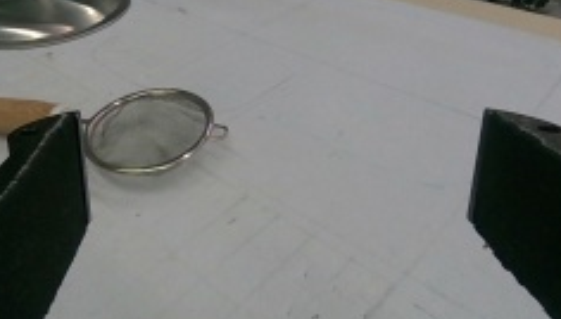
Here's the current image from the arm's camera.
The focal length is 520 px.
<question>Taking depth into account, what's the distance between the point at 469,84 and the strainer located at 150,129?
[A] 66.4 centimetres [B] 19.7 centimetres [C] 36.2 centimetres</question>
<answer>[B]</answer>
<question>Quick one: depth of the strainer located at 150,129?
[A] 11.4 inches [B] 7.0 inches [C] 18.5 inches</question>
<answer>[A]</answer>
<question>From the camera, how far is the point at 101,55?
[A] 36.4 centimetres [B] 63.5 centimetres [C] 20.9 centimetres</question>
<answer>[A]</answer>
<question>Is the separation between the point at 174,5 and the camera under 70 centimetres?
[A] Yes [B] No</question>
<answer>[A]</answer>
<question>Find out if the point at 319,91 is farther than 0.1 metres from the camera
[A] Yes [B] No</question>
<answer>[A]</answer>
